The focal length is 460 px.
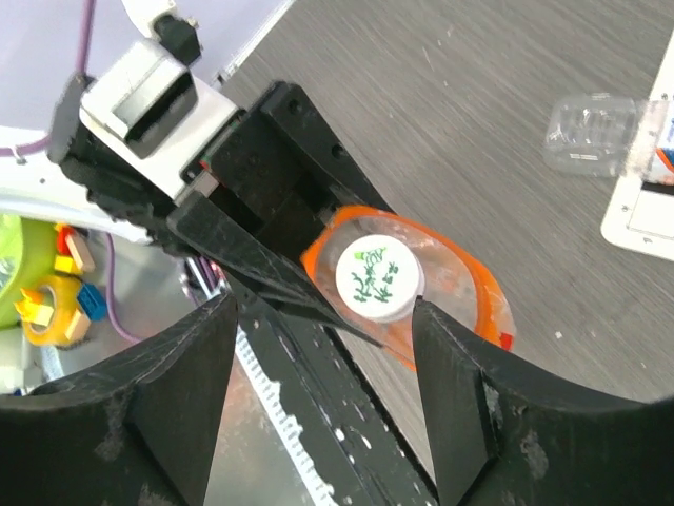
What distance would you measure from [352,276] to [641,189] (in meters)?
0.386

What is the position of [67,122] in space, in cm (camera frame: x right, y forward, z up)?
(-15.0, 25.0, 7.2)

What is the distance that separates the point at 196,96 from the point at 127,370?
16.7 cm

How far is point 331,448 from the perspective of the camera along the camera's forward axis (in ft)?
1.715

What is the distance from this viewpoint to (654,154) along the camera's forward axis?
1.206ft

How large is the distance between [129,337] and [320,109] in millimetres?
459

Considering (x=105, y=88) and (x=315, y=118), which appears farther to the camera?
(x=315, y=118)

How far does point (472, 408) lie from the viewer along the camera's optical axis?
81mm

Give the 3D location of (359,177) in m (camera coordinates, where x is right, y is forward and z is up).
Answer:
(0.012, 0.241, 0.040)

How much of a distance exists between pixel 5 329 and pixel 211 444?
3.029 ft

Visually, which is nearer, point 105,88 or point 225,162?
point 105,88

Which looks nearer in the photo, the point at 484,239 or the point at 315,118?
the point at 315,118

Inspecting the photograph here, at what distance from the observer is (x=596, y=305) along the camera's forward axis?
0.424m

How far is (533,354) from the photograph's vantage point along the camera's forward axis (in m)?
0.442

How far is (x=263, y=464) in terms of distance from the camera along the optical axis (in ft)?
1.843

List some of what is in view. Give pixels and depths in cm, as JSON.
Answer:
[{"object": "blue-labelled bottle", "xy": [667, 137], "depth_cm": 36.2}]

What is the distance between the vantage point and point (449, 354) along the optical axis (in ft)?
0.318

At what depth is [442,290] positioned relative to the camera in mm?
203
